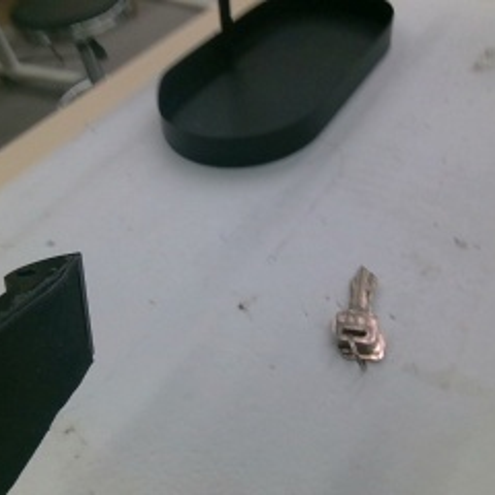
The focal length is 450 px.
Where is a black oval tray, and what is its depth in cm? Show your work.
Position in the image: (252, 93)
Edge pixels: (161, 83), (357, 83)
Apparent size = 357 - 161 = 196 px
Actual size ≈ 17.5 cm
Distance = focal length * actual size / apparent size = 450 * 17.5 / 196 = 40.2 cm
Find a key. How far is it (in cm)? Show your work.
Position in the image: (359, 337)
Edge pixels: (334, 321), (375, 316)
Apparent size = sqrt((375 - 334)^2 + (321 - 316)^2) = 41 px
Actual size ≈ 2.3 cm
Distance = focal length * actual size / apparent size = 450 * 2.3 / 41 = 25.2 cm
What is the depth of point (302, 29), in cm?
50.1
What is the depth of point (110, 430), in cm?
23.3
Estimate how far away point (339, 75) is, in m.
0.43
